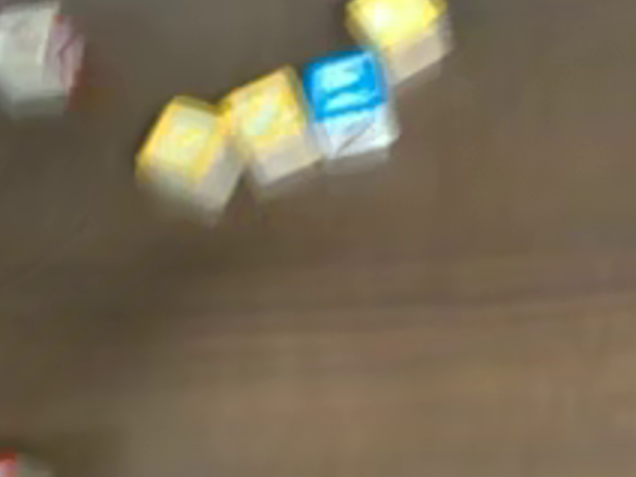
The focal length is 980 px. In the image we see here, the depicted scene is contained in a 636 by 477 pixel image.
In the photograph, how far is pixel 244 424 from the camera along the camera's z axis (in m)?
0.386

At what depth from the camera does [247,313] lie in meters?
0.406

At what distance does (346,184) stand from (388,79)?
0.169 ft

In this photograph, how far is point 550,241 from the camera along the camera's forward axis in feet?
1.271

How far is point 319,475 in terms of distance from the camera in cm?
37.1

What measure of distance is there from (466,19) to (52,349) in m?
0.234

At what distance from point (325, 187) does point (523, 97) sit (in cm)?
9.5

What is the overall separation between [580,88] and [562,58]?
0.018 meters

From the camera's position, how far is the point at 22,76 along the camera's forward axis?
1.506ft

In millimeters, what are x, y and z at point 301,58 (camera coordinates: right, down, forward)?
(-7, -84, 453)

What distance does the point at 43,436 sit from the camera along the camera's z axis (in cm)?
40.4

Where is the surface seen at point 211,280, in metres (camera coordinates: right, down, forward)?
(-0.044, 0.017, 0.416)

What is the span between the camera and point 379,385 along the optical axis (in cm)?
38.0

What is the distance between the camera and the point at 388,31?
410mm

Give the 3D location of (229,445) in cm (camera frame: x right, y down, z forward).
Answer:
(-3.4, 8.0, 38.5)

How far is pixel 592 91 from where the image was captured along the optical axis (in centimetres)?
41.1

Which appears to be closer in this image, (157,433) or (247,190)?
(157,433)

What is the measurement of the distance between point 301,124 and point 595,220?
0.413ft

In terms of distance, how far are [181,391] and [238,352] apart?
2.7cm
